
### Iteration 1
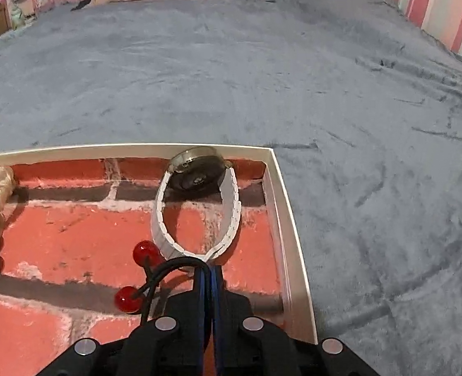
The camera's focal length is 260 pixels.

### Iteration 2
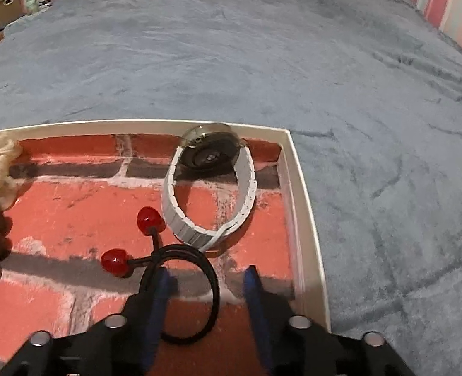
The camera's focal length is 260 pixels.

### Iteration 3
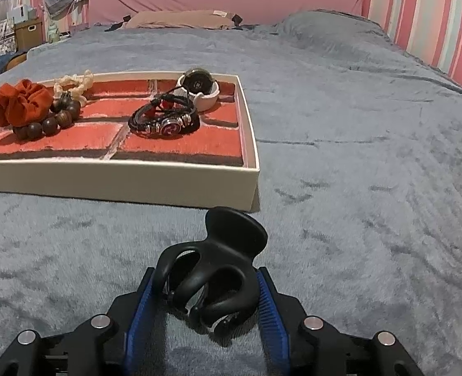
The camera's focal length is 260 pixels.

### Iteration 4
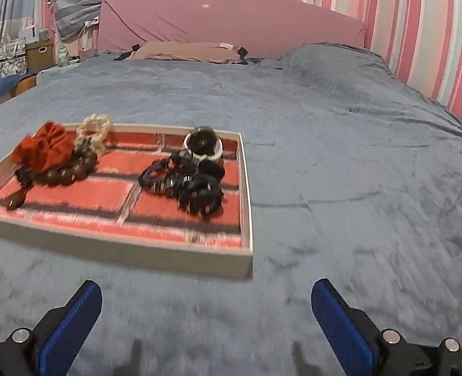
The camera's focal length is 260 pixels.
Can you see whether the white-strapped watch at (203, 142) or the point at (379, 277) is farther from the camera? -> white-strapped watch at (203, 142)
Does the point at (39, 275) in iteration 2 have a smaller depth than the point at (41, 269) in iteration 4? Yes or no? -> Yes.
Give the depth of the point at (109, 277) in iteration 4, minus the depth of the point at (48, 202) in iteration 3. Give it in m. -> 0.024
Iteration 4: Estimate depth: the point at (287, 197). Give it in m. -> 0.315
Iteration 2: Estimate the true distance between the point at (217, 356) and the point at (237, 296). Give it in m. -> 0.035
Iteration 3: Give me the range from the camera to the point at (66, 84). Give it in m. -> 0.303
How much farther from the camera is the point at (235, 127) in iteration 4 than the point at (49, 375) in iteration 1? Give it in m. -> 0.447
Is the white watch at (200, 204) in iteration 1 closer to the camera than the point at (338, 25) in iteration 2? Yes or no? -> Yes.
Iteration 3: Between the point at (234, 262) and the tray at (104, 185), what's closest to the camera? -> point at (234, 262)
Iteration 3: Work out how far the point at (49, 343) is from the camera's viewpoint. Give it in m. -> 0.054
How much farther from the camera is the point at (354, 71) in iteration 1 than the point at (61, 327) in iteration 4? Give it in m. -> 0.376
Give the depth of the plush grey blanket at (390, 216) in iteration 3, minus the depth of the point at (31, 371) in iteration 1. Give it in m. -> 0.102
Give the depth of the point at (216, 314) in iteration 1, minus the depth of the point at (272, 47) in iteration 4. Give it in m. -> -1.513
